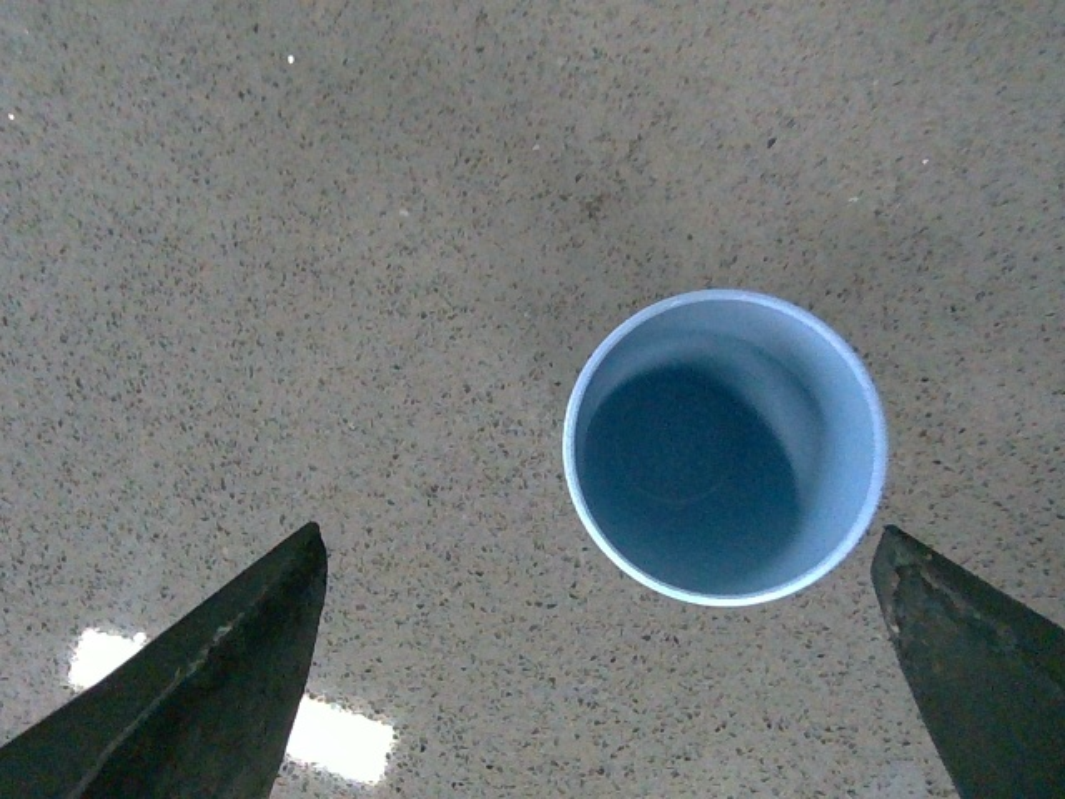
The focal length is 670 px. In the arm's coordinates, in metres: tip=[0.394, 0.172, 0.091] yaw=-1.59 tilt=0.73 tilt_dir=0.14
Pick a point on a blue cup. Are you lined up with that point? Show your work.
Blue cup: pixel (726, 433)
Going straight down, the gripper lands at: (598, 547)
Error right in the picture ≈ 0.048 m
Error up in the picture ≈ 0.045 m
Picture right, in the arm's axes = (cos(yaw), sin(yaw)) = (cos(-1.59), sin(-1.59)) = (-0.019, -1.000)
Picture up, in the arm's axes = (-sin(yaw), cos(yaw)) = (1.000, -0.019)
Move = error right × picture right + error up × picture up = 0.048 × (-0.019, -1.000) + 0.045 × (1.000, -0.019) = (0.044, -0.049) m
New position = tip + move = (0.394, 0.172) + (0.044, -0.049) = (0.438, 0.123) m
Length of the move = √(0.044² + (-0.049)²) = 0.066 m
Lined up (within 0.02 m)? 0.066 ≥ 0.02, so no
